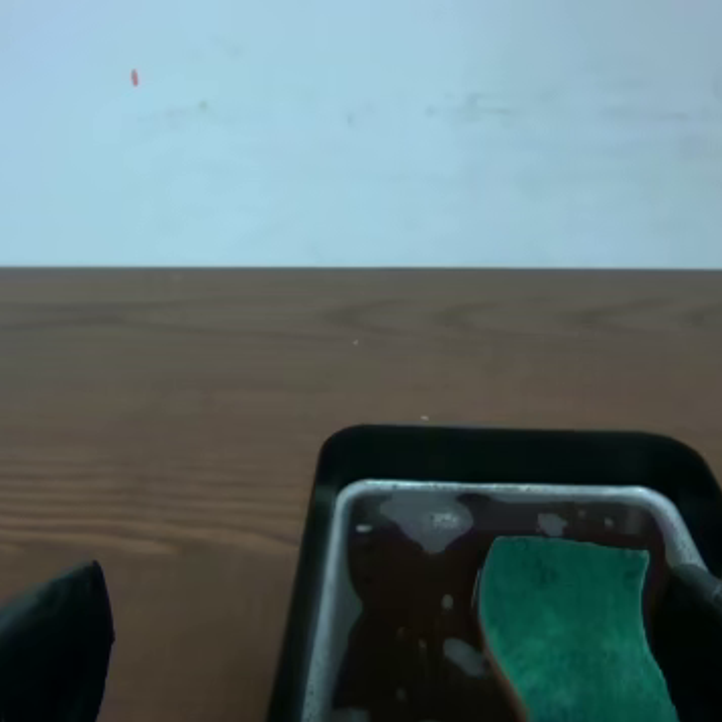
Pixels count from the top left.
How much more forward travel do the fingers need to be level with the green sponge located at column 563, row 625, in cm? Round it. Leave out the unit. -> 11
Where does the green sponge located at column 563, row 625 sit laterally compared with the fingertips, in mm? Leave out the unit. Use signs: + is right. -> +67
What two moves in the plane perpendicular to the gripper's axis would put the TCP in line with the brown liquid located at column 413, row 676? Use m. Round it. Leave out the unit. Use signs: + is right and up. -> +0.01, -0.14
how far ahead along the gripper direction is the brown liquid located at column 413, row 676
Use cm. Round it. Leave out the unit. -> 10
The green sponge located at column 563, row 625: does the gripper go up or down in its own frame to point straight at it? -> down
